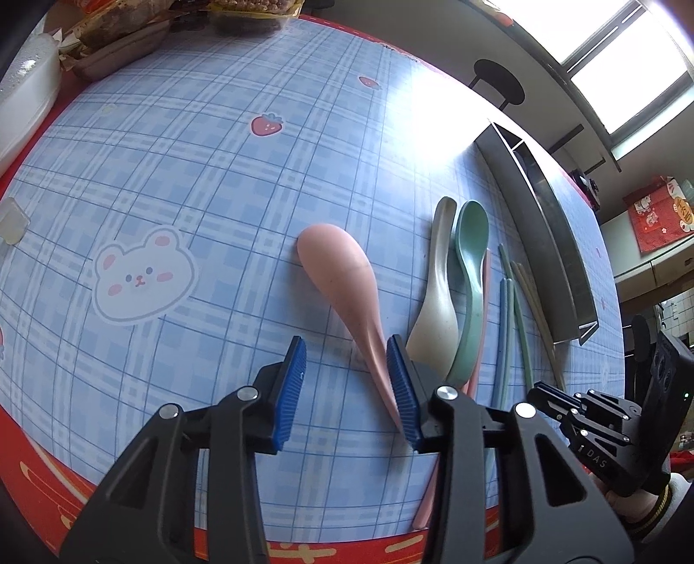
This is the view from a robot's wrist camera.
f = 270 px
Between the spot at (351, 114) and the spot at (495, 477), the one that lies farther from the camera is the spot at (351, 114).
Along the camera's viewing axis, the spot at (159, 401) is 9.9 centimeters out.
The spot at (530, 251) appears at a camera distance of 24.3 centimeters.
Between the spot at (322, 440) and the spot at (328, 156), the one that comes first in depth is the spot at (322, 440).
